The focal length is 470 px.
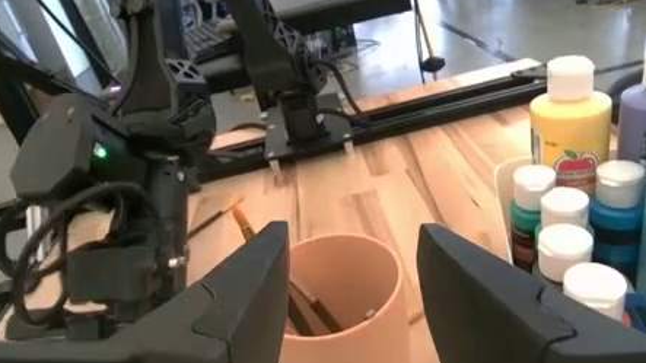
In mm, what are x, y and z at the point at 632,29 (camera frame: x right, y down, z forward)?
(2143, -1051, 3280)

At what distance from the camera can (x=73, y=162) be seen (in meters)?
0.29

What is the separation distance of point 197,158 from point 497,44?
12.149 ft

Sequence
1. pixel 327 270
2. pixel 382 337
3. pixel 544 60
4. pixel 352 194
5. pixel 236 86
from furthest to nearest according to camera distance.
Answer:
pixel 544 60, pixel 236 86, pixel 352 194, pixel 327 270, pixel 382 337

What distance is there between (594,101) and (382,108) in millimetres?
417

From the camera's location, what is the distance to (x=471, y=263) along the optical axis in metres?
0.08

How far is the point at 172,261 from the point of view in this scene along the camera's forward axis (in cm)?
34.3

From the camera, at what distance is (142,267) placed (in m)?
0.30

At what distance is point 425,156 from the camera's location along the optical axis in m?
0.60

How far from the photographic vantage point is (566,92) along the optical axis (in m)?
0.31

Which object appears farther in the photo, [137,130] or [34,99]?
[34,99]

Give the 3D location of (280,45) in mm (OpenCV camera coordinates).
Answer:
(-52, -164, 571)

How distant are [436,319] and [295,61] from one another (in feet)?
1.76

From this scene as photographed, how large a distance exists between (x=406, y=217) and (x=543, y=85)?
331 mm

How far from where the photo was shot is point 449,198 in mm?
504

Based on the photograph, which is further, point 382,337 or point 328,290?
point 328,290

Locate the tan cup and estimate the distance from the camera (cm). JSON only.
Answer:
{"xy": [341, 301], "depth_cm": 27.8}

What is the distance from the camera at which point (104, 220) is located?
0.33 meters
